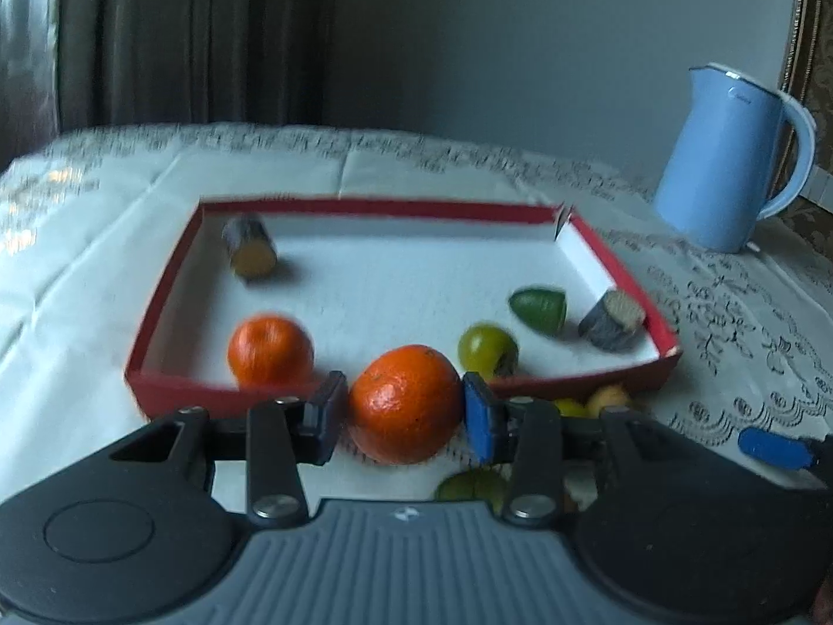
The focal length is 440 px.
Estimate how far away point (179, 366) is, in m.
0.216
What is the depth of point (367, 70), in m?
1.165
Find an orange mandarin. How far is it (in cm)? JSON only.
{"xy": [404, 405], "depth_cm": 12.9}
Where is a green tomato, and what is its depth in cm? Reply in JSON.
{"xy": [486, 346], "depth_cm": 22.7}
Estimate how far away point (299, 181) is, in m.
0.433
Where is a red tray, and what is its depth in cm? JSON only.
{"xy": [162, 288], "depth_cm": 22.8}
